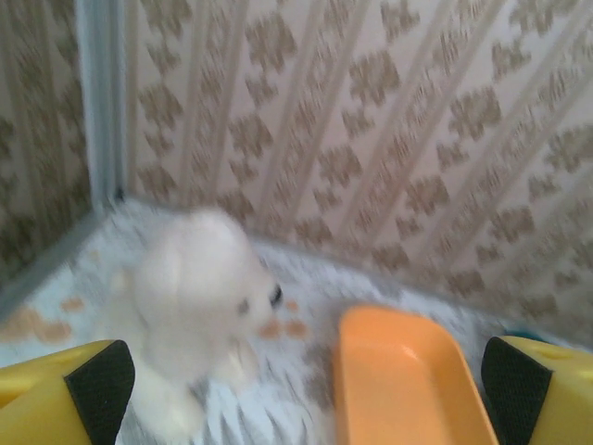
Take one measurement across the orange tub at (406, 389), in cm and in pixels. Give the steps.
Actual size ≈ 16.7 cm
Edges: (334, 375), (471, 375)
Apparent size = 471 - 334 = 137 px
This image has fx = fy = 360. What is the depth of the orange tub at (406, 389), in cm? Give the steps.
Distance = focal length × actual size / apparent size = 360 × 16.7 / 137 = 43.9 cm
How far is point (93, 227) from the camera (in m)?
0.54
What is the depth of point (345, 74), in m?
0.48
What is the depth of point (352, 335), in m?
0.48
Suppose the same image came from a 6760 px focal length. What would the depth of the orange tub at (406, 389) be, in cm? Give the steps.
Distance = focal length × actual size / apparent size = 6760 × 16.7 / 137 = 824.0 cm
